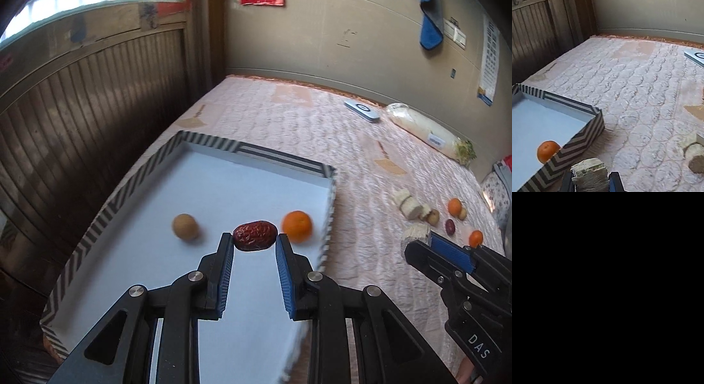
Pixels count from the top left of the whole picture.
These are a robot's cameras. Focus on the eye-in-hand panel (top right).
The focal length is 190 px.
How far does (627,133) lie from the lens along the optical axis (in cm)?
25.7

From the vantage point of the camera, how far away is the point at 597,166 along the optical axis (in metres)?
0.110

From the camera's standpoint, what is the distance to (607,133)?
261 millimetres

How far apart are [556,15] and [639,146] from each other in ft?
2.115

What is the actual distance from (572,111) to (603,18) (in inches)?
26.81

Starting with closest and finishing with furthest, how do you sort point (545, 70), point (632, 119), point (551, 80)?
point (632, 119) < point (551, 80) < point (545, 70)

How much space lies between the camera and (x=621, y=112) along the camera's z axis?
298 millimetres

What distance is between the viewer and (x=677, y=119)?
27.1cm

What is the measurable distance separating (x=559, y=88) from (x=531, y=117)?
10.3 cm

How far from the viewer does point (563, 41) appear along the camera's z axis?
751 mm

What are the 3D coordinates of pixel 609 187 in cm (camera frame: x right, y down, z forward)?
(0.2, 5.6, 10.4)

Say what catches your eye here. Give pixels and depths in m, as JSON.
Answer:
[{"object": "pale cut chunk", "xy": [590, 180], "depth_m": 0.106}]

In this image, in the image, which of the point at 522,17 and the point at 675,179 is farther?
the point at 522,17

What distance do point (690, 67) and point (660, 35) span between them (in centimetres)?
40.0

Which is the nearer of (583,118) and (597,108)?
(597,108)

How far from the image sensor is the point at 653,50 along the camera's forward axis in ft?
1.693

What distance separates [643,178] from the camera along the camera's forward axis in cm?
19.3

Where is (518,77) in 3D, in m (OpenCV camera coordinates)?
(-0.299, -0.072, 0.575)
